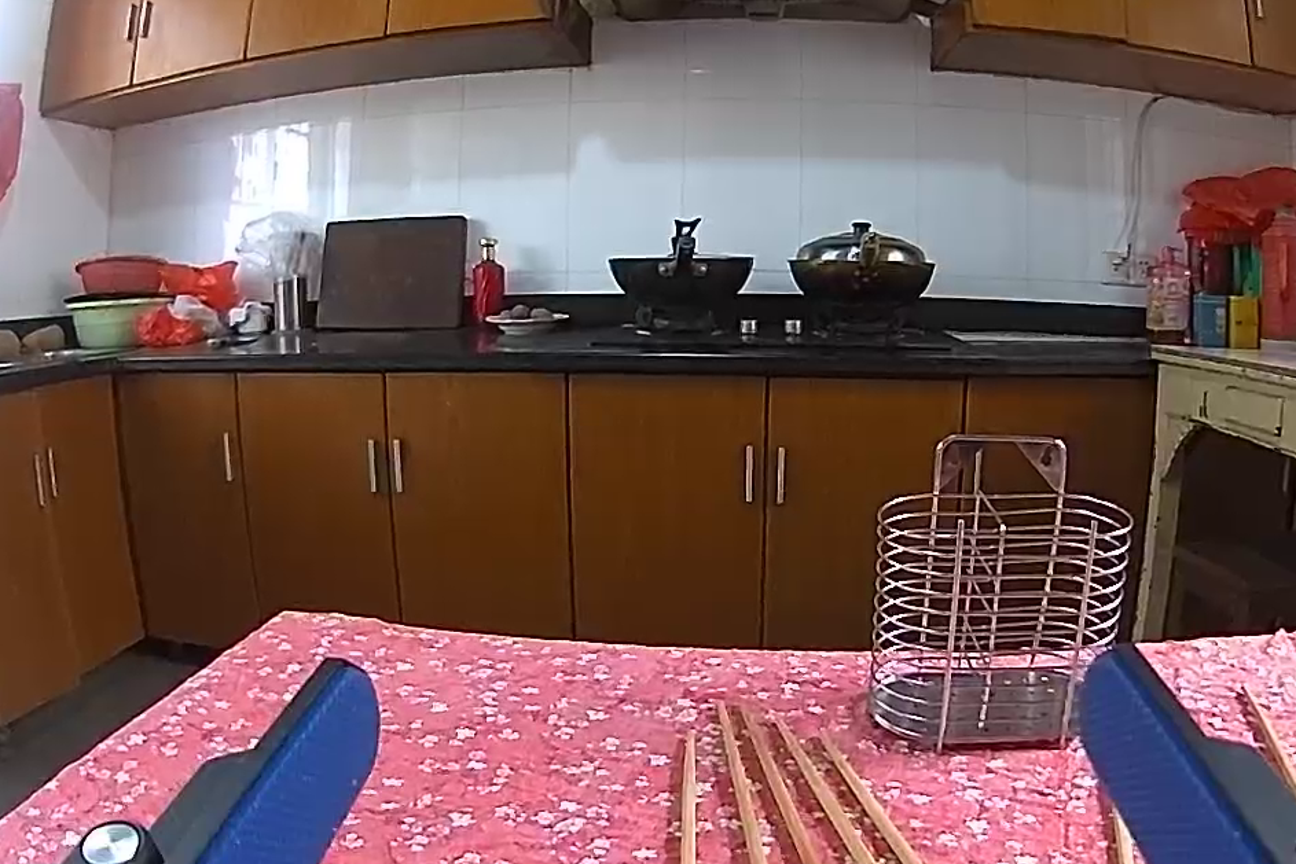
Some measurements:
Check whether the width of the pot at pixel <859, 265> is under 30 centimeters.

Yes

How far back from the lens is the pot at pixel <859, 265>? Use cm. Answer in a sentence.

The depth of the pot at pixel <859, 265> is 172.9 centimeters.

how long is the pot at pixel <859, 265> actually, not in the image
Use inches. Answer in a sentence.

End to end, the pot at pixel <859, 265> spans about 12.1 inches.

